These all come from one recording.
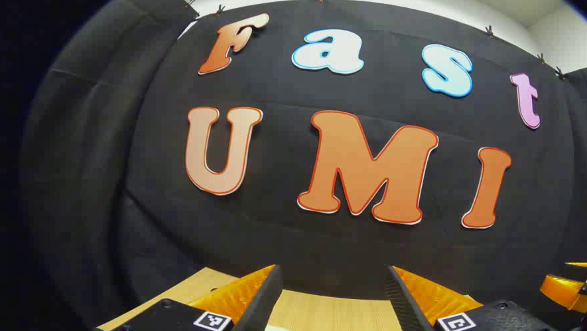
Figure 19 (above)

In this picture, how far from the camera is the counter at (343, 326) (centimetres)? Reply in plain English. The estimated depth of the counter at (343, 326) from the camera is 50.7 centimetres.
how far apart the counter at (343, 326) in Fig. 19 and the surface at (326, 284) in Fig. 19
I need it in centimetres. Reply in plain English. The distance separating the counter at (343, 326) in Fig. 19 and the surface at (326, 284) in Fig. 19 is roughly 19.9 centimetres.
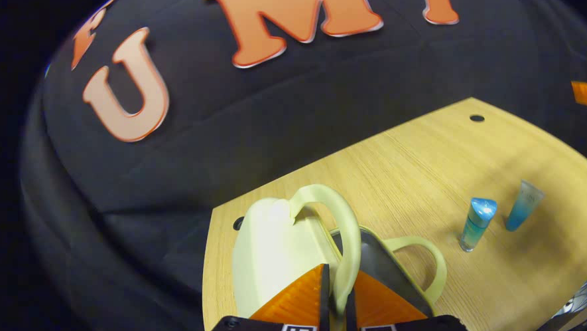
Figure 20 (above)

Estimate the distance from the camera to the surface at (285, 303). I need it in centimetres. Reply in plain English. The surface at (285, 303) appears at a camera distance of 7.8 centimetres.
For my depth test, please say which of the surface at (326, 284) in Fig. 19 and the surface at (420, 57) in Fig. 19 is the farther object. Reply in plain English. Looking at the surface at (326, 284) in Fig. 19 and the surface at (420, 57) in Fig. 19, the one further back is the surface at (326, 284) in Fig. 19.
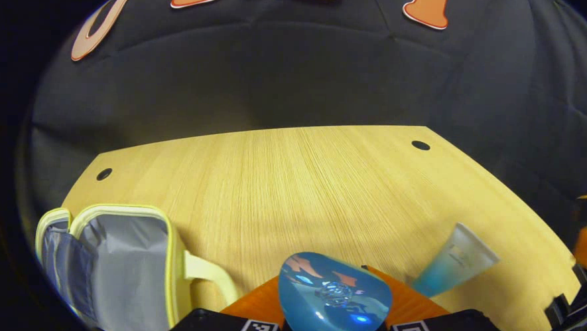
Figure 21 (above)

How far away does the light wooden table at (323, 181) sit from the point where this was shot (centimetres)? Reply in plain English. The camera sees the light wooden table at (323, 181) at a depth of 37.3 centimetres.
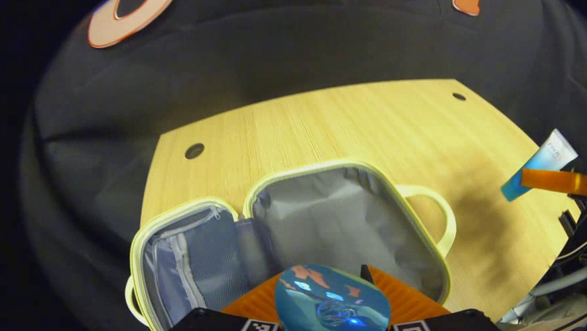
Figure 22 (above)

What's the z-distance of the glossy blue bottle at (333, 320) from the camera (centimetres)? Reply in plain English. Relative to the camera, the glossy blue bottle at (333, 320) sits at a depth of 6.1 centimetres.
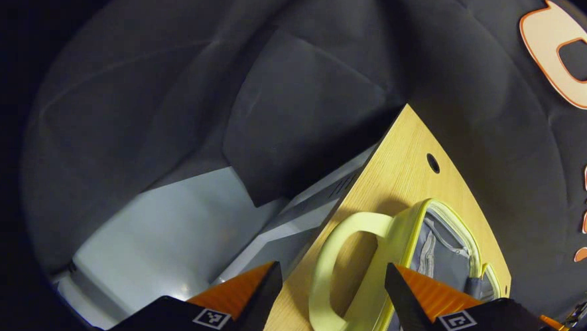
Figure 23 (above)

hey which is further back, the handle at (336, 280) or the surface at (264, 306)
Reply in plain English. Comparing the surface at (264, 306) and the handle at (336, 280), the more distant object is the handle at (336, 280).
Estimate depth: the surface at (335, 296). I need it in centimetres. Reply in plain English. The surface at (335, 296) sits 17.0 centimetres from the camera.
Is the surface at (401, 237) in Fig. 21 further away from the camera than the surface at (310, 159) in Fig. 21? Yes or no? no
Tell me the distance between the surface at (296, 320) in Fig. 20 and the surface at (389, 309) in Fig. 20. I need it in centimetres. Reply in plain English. Going straight from the surface at (296, 320) in Fig. 20 to the surface at (389, 309) in Fig. 20 covers 4.1 centimetres.
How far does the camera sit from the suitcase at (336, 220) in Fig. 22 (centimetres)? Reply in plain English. By my estimate, the suitcase at (336, 220) in Fig. 22 is 34.1 centimetres from the camera.
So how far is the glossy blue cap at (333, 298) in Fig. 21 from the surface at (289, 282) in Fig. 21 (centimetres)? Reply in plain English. The real-world distance between the glossy blue cap at (333, 298) in Fig. 21 and the surface at (289, 282) in Fig. 21 is approximately 2.3 centimetres.
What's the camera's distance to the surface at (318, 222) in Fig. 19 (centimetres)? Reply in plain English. The estimated depth of the surface at (318, 222) in Fig. 19 from the camera is 65.8 centimetres.
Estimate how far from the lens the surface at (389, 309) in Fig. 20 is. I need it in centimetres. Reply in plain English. The depth of the surface at (389, 309) in Fig. 20 is 6.5 centimetres.
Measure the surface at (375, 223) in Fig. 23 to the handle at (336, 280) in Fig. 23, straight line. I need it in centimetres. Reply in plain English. Straight-line distance, the surface at (375, 223) in Fig. 23 to the handle at (336, 280) in Fig. 23: 7.9 centimetres.
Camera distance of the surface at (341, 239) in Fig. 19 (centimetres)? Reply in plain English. The surface at (341, 239) in Fig. 19 sits 64.1 centimetres from the camera.
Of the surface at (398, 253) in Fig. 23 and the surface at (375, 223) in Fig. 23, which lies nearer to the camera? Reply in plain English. Of the surface at (398, 253) in Fig. 23 and the surface at (375, 223) in Fig. 23, nearest the camera position is the surface at (398, 253) in Fig. 23.
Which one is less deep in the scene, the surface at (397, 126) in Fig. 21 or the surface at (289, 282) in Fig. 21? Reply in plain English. Of the surface at (289, 282) in Fig. 21 and the surface at (397, 126) in Fig. 21, the one nearer the lens is the surface at (289, 282) in Fig. 21.
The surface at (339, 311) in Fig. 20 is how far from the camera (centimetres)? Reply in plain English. The surface at (339, 311) in Fig. 20 is at a depth of 7.9 centimetres.
